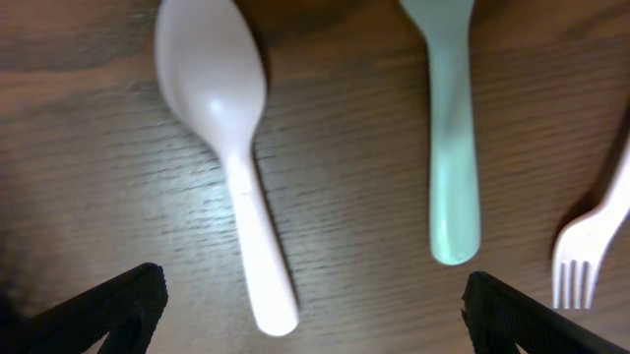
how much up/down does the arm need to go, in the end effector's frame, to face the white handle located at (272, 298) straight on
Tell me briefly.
Estimate: 5cm down.
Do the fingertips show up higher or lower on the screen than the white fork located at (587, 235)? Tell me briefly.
The fingertips are lower in the photo.
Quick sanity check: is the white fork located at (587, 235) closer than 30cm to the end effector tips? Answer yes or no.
yes
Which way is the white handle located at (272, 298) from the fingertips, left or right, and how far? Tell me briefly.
My estimate is 2cm to the left.
